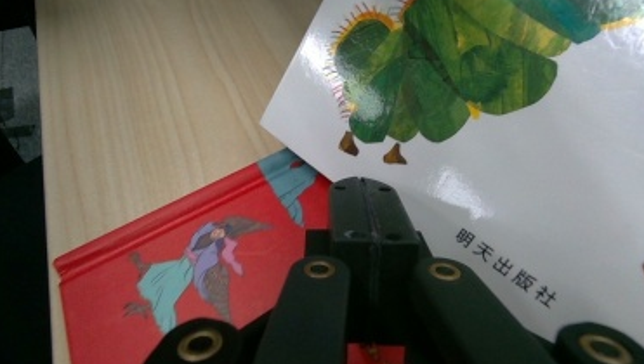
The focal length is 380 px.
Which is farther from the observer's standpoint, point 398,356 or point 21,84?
point 21,84

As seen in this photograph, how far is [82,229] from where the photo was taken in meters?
0.132

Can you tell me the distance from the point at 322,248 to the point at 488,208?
1.69 inches

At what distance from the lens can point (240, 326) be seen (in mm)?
102

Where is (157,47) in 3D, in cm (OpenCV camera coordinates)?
(-7.9, -6.5, 18.1)

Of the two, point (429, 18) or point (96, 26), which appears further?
point (96, 26)

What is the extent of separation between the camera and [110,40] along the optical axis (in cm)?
18.7

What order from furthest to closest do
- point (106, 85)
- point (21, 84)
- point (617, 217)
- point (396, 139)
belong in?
point (21, 84) → point (106, 85) → point (396, 139) → point (617, 217)

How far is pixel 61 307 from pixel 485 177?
4.86 inches

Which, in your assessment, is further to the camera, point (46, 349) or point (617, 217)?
point (46, 349)

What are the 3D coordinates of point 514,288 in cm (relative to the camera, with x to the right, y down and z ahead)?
(4.2, 2.3, 8.2)

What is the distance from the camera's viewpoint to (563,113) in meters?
0.083

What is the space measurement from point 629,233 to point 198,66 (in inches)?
6.49

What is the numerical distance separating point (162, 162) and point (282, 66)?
6.5 cm

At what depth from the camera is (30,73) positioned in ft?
3.953

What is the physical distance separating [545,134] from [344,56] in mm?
56

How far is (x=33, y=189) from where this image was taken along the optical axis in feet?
0.764

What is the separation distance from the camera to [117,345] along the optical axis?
10.2 centimetres

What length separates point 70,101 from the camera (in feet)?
0.548

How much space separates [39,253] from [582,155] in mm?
250

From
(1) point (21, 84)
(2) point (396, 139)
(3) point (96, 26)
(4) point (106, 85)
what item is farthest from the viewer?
(1) point (21, 84)

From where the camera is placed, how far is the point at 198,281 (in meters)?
0.110

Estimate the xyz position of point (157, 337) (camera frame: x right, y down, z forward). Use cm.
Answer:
(-4.5, 4.2, 10.2)
